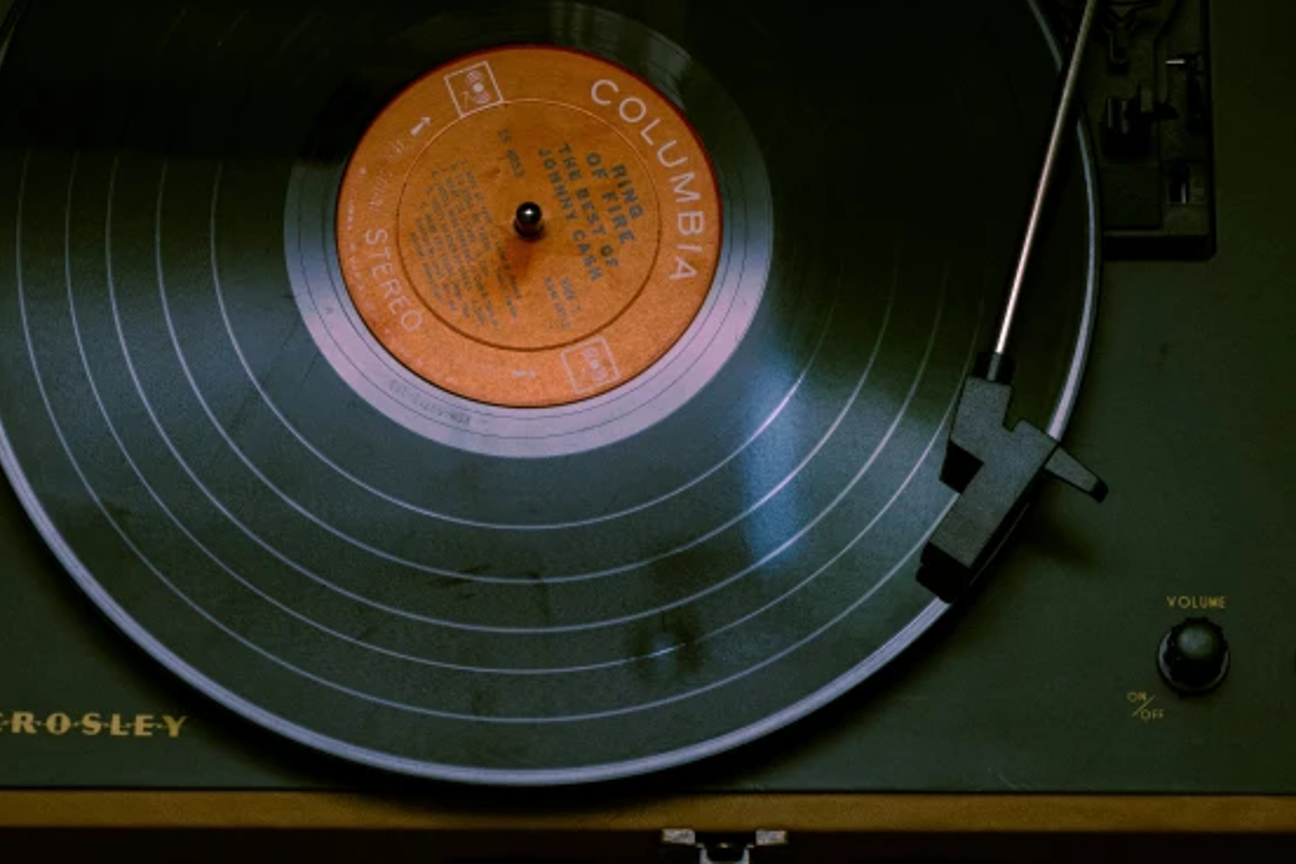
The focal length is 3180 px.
I want to know how far the surface at (1064, 207) is from the camera. Tell me briefly.
Roughly 834 millimetres from the viewpoint.
What's the distance to the vinyl record from the camera position? Tell me briefly.
Depth: 853 millimetres.
Tell me the distance between the metal latch at (721, 848) and the vinyl record at (454, 353). Answer in a sentence.
I'd say 151 millimetres.
Work out how far the orange record label at (541, 273) is from the surface at (1064, 207). Answer in a sentence.
I get 143 millimetres.
If I'm looking through this camera, how far away is the metal latch? Answer in a sentence.
It's about 805 millimetres away.
